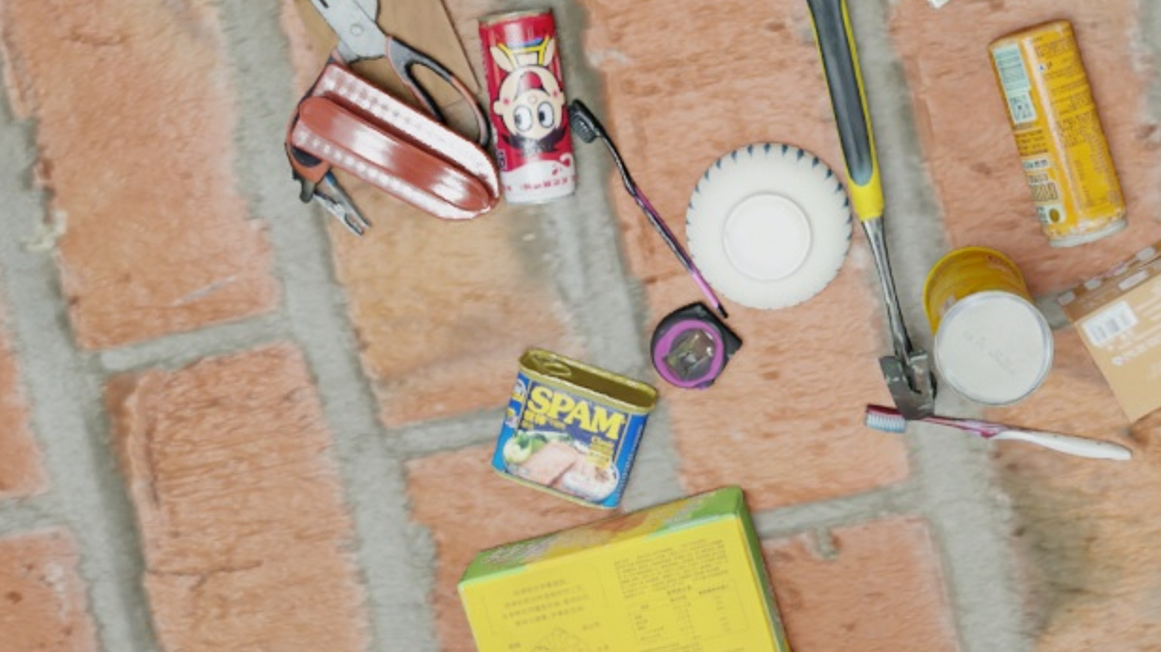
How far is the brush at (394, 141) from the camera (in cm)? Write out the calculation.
Edge pixels: (302, 97), (492, 210)
Real span across the view: about 15.0 cm
Span in pixels = sqrt((492 - 302)^2 + (210 - 97)^2) = 221 px
Focal length: about 1730 px
Distance = focal length * real span / span in pixels = 1730 * 15.0 / 221 = 117.4 cm
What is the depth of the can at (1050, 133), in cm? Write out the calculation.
Edge pixels: (1025, 28), (1091, 242)
Real span across the view: about 15.0 cm
Span in pixels = sqrt((1091 - 1025)^2 + (242 - 28)^2) = 224 px
Distance = focal length * real span / span in pixels = 1730 * 15.0 / 224 = 115.8 cm
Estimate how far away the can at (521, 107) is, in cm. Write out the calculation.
Edge pixels: (515, 11), (542, 203)
Real span across the view: about 13.5 cm
Span in pixels = sqrt((542 - 515)^2 + (203 - 11)^2) = 194 px
Distance = focal length * real span / span in pixels = 1730 * 13.5 / 194 = 120.4 cm
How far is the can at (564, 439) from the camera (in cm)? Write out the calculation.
Edge pixels: (507, 407), (636, 450)
Real span across the view: about 9.6 cm
Span in pixels = sqrt((636 - 507)^2 + (450 - 407)^2) = 136 px
Distance = focal length * real span / span in pixels = 1730 * 9.6 / 136 = 122.1 cm
